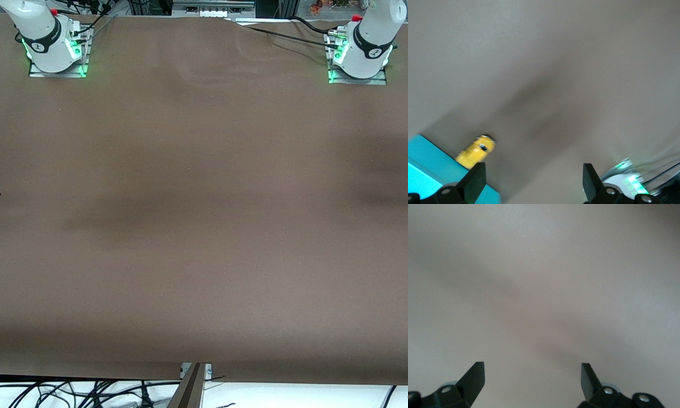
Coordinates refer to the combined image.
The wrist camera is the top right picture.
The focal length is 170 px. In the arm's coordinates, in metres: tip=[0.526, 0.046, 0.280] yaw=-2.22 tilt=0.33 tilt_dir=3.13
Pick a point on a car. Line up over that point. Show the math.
Car: pixel (476, 150)
Spot straight below the gripper: (519, 91)
Gap right in the picture ≈ -0.118 m
Gap up in the picture ≈ -0.131 m
Picture right, in the arm's axes = (cos(yaw), sin(yaw)) = (cos(-2.22), sin(-2.22)) = (-0.605, -0.797)
Picture up, in the arm's axes = (-sin(yaw), cos(yaw)) = (0.797, -0.605)
Move = gap right × picture right + gap up × picture up = -0.118 × (-0.605, -0.797) + (-0.131) × (0.797, -0.605) = (-0.033, 0.173) m
Goal = tip + move = (0.526, 0.046) + (-0.033, 0.173) = (0.493, 0.219) m
Length of the move = √((-0.033)² + 0.173²) = 0.176 m
Lined up already (within 0.02 m)? 0.176 ≥ 0.02, so no
